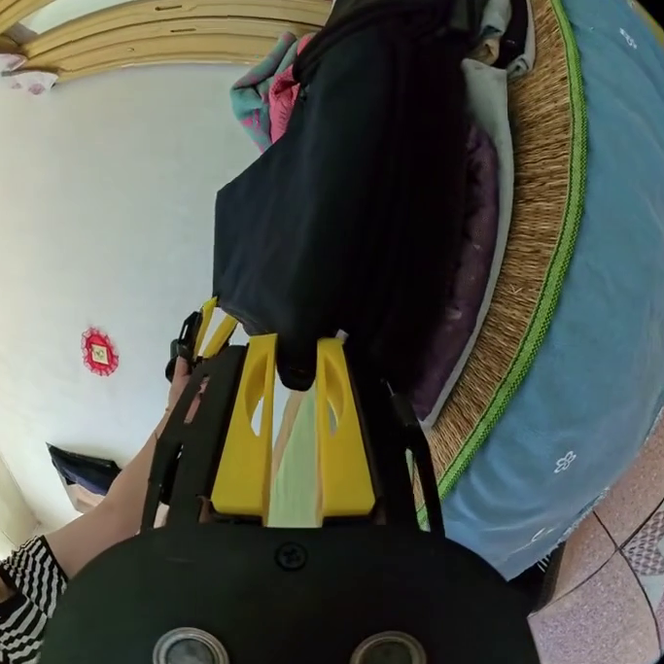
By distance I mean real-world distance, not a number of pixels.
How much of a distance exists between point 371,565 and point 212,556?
0.032 metres

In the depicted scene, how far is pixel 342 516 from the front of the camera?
5.9cm

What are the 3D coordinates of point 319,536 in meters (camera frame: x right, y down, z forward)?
(-0.001, 0.041, 0.046)

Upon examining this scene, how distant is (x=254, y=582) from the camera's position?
1.43 inches

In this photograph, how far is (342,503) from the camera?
60mm

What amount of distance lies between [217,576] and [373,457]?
0.050 meters

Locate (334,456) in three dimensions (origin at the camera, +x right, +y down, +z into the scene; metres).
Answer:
(0.001, 0.034, 0.071)

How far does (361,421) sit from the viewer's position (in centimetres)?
8.1

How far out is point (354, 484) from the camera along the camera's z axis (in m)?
0.065

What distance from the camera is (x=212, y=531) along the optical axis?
0.043m

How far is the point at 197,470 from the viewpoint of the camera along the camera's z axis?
0.060 metres

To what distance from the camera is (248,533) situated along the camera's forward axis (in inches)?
1.75

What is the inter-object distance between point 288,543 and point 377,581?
0.020m

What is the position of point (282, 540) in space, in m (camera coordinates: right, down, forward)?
(-0.009, 0.042, 0.044)

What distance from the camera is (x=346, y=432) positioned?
0.255 ft

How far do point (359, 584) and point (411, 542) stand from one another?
1.4cm
